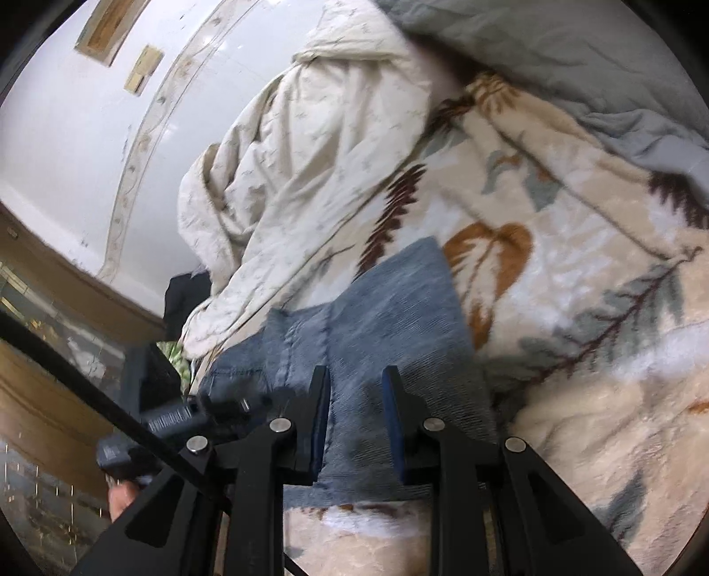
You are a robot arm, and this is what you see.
### Depth reading at the pants located at (381, 310)?
7.7 in

### In this picture, how far from the camera is point (210, 159)?
17.6 in

### Give me the direct distance from the cream quilted comforter located at (301, 155) to point (494, 399).
18.3 in

### the camera and the cream quilted comforter located at (301, 155) less than 30 in apart?
yes

### What's the z-distance of the leaf-patterned blanket located at (575, 247) from the camera?
5.3 in

